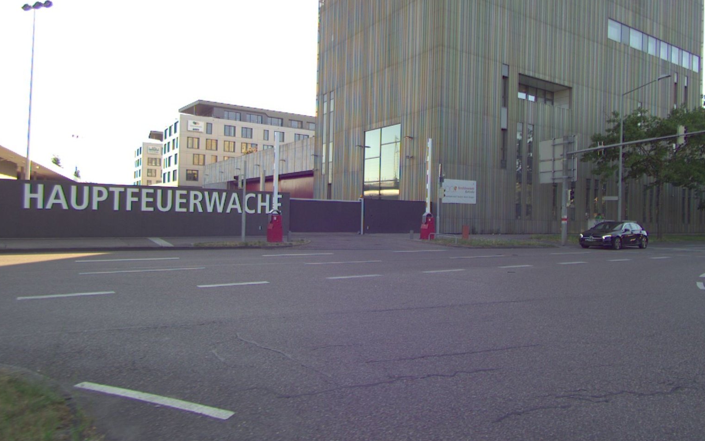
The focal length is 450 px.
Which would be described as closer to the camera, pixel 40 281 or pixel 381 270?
pixel 40 281

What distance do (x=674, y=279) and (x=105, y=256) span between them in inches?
601

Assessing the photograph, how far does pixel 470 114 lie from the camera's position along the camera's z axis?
33.7 meters

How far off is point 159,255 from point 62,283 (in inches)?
229

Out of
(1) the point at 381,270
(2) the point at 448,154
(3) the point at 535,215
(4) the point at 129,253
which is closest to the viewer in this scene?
(1) the point at 381,270

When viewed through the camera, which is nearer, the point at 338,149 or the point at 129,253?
the point at 129,253

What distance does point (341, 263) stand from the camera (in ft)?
42.4

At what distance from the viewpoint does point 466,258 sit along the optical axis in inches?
601

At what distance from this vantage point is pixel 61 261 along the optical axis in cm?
1191

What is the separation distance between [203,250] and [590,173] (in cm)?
3812

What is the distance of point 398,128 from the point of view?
35103 millimetres

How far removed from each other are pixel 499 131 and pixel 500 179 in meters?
3.67

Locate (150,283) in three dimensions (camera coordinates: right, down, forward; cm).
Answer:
(-401, 119, 881)

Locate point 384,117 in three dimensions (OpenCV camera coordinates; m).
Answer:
(2.58, -8.02, 36.62)

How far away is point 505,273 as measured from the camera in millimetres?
11382

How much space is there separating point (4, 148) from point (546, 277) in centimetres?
2934

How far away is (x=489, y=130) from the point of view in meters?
35.0

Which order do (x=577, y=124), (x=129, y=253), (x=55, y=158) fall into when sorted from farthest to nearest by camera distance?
(x=55, y=158) → (x=577, y=124) → (x=129, y=253)

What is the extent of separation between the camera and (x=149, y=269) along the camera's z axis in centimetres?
1090

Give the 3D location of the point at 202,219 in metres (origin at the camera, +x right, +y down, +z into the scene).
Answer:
(-7.69, -0.05, 22.83)

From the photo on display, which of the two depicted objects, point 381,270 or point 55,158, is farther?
point 55,158

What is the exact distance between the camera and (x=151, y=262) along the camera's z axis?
40.1 feet

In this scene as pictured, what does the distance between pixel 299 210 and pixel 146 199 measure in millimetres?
8663
